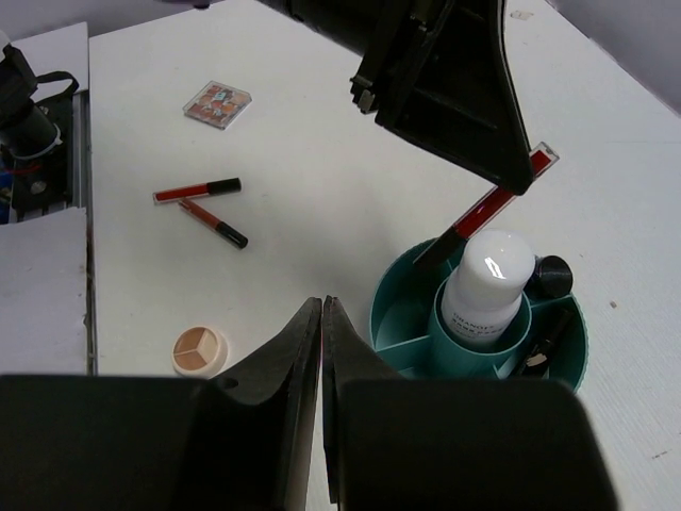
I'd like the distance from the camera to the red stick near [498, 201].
23.1 cm.
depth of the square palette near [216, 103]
Close to 57.1 cm.
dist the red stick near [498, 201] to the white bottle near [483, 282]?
Looks like 5.0 cm.
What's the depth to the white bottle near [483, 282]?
Looks like 21.2 cm.
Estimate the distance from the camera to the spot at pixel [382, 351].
It's roughly 28.9 cm from the lens.
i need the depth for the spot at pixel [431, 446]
Looks like 3.1 cm.
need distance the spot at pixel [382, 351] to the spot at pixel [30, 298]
approx 39.0 cm
